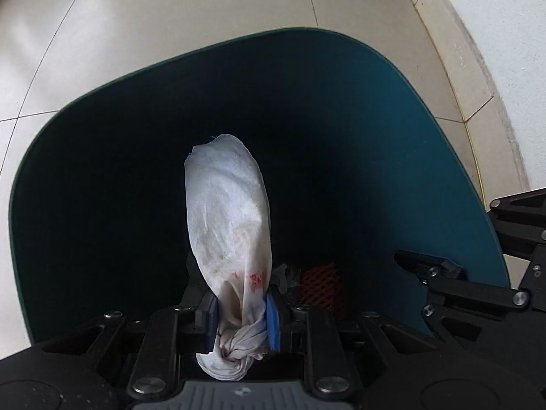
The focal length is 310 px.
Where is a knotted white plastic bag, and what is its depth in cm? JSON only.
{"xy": [229, 215], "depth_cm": 14.1}
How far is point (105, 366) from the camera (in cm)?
6.8
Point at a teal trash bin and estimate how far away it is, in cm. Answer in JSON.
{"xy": [404, 115], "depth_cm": 14.7}
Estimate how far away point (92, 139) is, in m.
0.164
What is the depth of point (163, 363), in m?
0.067
